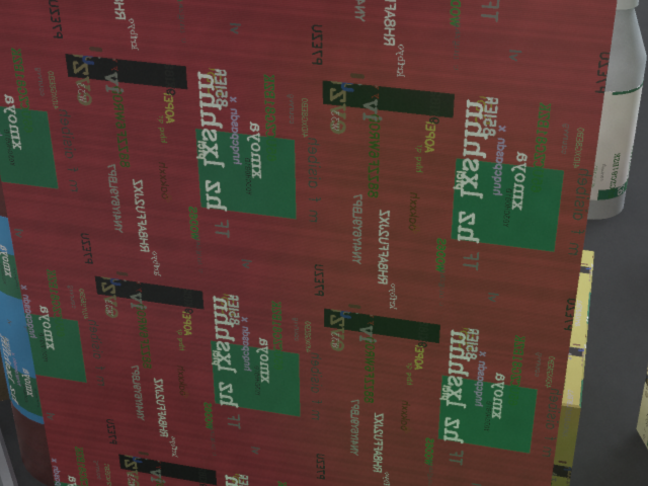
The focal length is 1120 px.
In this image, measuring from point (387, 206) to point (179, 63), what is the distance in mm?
76

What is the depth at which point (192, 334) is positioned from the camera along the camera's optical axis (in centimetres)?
39.0

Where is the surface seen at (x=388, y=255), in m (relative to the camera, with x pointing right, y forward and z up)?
(0.020, 0.353, -0.004)

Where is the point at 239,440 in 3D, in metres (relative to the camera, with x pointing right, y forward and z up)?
(-0.031, 0.410, -0.072)

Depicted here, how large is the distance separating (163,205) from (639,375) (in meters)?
0.345

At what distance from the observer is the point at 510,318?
35.3 centimetres

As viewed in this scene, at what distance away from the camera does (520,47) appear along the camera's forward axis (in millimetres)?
307

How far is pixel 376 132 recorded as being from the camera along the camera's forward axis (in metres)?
0.331

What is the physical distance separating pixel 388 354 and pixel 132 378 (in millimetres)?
98

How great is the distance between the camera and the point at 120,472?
434mm

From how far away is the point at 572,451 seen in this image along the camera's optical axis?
0.477 meters

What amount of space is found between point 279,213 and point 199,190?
2.7cm

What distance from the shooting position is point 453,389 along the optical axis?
1.226 ft

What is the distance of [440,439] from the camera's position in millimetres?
386

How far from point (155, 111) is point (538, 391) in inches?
5.99

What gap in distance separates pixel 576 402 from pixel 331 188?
0.591 ft

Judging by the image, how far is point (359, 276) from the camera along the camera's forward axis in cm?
36.0

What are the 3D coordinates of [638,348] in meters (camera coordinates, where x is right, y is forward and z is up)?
(0.179, 0.632, -0.060)
